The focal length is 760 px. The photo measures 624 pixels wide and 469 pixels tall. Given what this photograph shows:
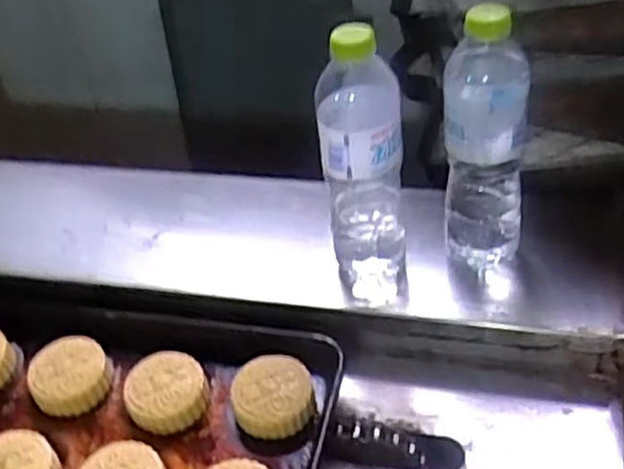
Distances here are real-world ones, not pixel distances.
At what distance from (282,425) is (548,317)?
9.86 inches

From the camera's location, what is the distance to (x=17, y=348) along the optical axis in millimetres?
705

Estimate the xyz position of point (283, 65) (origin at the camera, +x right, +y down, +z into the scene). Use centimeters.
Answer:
(-4.8, -28.4, 128.5)

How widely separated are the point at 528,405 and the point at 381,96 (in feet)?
0.940

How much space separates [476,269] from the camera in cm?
67.1

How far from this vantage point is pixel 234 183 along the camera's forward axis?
79.7 centimetres

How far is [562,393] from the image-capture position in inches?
25.44

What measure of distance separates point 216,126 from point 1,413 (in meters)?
0.857

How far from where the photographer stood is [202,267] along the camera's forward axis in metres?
0.700

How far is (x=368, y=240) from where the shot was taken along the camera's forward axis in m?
0.657

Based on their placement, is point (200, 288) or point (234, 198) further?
point (234, 198)

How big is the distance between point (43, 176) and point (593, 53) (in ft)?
1.934

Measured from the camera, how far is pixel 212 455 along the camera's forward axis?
1.998 feet

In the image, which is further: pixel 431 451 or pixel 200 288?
pixel 200 288

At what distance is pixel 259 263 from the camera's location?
68.5 cm

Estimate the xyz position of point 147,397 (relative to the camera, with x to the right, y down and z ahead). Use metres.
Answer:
(-0.134, 0.133, 0.616)

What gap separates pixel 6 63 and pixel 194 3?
1.545 ft

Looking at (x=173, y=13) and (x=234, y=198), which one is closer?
(x=234, y=198)

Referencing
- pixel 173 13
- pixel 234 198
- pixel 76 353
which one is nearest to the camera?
pixel 76 353

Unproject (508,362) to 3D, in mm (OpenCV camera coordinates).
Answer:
(169, 110, 650)

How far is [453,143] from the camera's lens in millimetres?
597

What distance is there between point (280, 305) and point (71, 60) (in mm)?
939

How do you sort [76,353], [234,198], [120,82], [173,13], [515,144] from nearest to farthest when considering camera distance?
[515,144], [76,353], [234,198], [173,13], [120,82]
